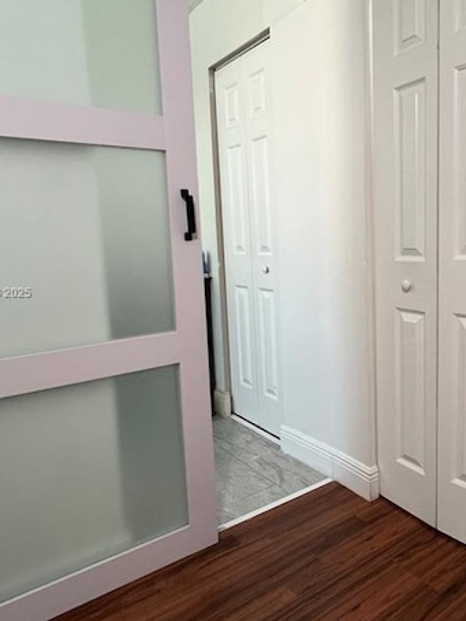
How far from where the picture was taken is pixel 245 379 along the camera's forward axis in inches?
115

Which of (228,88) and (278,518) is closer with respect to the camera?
(278,518)

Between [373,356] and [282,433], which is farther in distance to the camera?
[282,433]

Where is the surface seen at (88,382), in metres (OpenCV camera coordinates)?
(-0.44, 0.23, 1.56)

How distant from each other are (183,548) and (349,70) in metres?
1.92

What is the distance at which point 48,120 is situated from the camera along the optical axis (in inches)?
54.9

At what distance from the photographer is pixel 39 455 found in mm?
1522

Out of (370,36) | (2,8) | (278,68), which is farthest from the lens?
(278,68)

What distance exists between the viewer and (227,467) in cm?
240

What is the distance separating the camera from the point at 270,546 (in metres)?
1.75

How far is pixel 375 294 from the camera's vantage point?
1.84 m

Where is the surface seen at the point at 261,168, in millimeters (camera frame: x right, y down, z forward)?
(176, -781, 2492)

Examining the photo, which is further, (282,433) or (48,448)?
(282,433)

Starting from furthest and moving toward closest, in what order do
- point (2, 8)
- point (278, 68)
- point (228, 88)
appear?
1. point (228, 88)
2. point (278, 68)
3. point (2, 8)

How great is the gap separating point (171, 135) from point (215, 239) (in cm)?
147

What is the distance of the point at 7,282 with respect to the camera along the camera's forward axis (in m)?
1.42

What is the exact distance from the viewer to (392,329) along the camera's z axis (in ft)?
5.85

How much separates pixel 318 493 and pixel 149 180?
1.49 metres

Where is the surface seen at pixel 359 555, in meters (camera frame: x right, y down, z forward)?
(0.46, 0.87, 1.62)

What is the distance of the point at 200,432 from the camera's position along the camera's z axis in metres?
1.73

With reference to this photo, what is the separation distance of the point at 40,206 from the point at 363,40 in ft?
4.32

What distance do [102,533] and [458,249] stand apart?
1.52 meters

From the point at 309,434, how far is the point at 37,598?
1271 mm
